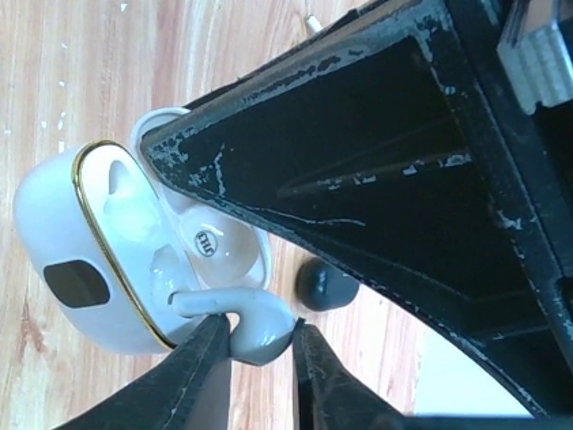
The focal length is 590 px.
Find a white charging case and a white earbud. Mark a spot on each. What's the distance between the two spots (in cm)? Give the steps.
White charging case: at (129, 245), depth ≈ 13.0 cm
White earbud: at (262, 334), depth ≈ 13.9 cm
Offset across the image ≈ 3.6 cm
Depth offset = 13.9 - 13.0 = 0.9 cm
Straight-line distance = √(offset across the image² + depth offset²) = √(3.6² + 0.9²) = 3.7 cm
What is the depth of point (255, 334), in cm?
13.9
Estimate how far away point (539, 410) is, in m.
0.113
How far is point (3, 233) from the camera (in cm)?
21.9
